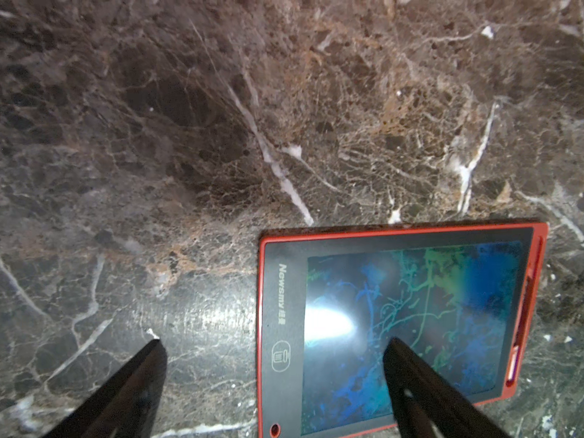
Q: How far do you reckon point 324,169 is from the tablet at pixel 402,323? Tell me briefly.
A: Straight line: 114 mm.
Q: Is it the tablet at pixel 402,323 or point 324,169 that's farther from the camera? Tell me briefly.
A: It would be the tablet at pixel 402,323.
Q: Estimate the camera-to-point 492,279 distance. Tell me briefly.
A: Close to 192 mm.
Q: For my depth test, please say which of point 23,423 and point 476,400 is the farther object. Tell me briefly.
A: Farther: point 476,400
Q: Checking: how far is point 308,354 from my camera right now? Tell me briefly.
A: Somewhere near 158 mm.
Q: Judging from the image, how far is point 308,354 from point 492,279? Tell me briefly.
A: That's roughly 145 mm.
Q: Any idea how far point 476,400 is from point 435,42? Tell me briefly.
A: Looks like 248 mm.
